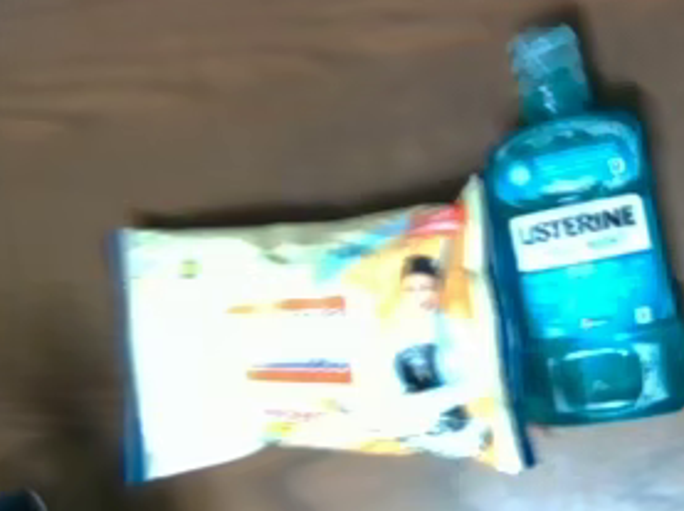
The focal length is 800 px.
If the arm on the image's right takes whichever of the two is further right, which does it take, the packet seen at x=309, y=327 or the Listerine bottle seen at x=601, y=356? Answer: the Listerine bottle
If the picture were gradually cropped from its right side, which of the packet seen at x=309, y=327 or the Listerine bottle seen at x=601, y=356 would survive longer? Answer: the packet
